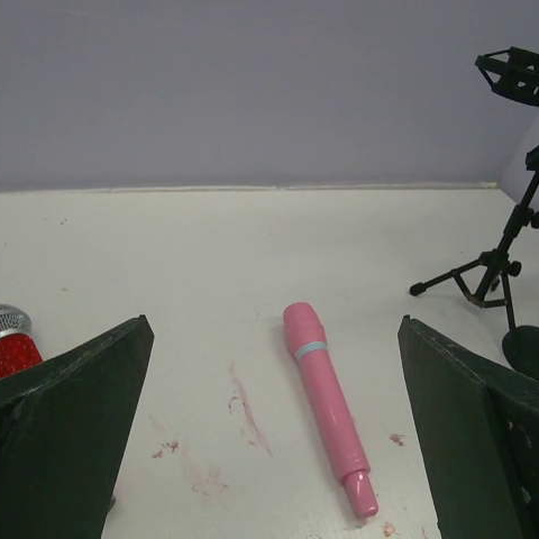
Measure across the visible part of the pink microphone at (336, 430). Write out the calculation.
Real size ≈ 23.1 cm
Endpoints: (294, 303), (365, 516)
Size in the image = √((365 - 294)² + (516 - 303)²) = 225 px
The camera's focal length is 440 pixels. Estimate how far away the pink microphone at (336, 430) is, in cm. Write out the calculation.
Distance from the camera = focal length · real size / size in the image = 440 · 23.1 / 225 = 45.2 cm
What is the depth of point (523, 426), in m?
0.07
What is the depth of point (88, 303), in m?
0.50
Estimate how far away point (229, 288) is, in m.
0.57
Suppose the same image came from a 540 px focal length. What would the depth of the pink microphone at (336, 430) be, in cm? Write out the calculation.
Distance from the camera = focal length · real size / size in the image = 540 · 23.1 / 225 = 55.4 cm
